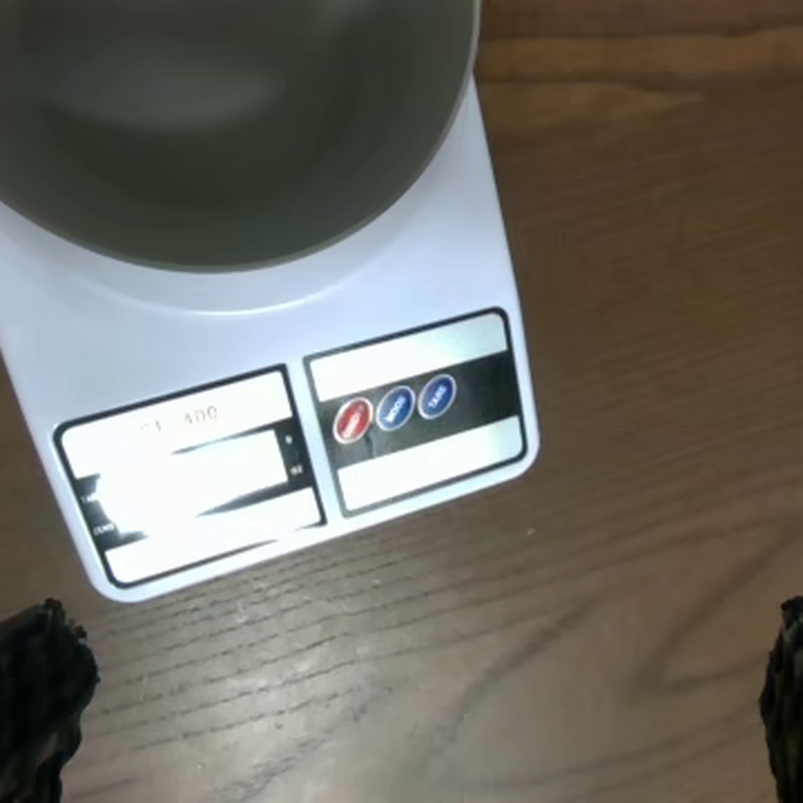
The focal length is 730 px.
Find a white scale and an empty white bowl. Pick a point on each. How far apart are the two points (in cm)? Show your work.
White scale: at (409, 478), depth ≈ 24.3 cm
Empty white bowl: at (172, 110), depth ≈ 18.6 cm
Offset in the image plane ≈ 11.7 cm
Depth offset = 24.3 − 18.6 = 5.7 cm
Total distance = √(offset in the image plane² + depth offset²) = √(11.7² + 5.7²) = 13.0 cm
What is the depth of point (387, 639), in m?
0.266
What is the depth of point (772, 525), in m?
0.313
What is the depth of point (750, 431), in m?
0.302
